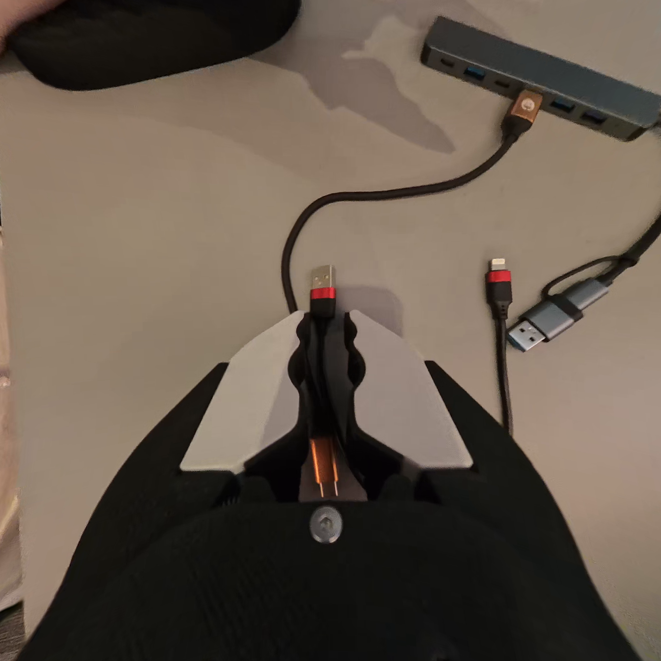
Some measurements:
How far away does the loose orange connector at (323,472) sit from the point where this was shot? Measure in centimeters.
13.4 cm

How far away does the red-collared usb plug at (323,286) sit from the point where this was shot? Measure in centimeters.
14.7 cm

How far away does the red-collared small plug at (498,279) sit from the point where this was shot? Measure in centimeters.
14.4 cm

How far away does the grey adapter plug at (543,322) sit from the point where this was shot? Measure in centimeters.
13.8 cm

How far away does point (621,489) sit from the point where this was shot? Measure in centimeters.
13.3 cm

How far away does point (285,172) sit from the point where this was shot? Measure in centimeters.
16.6 cm

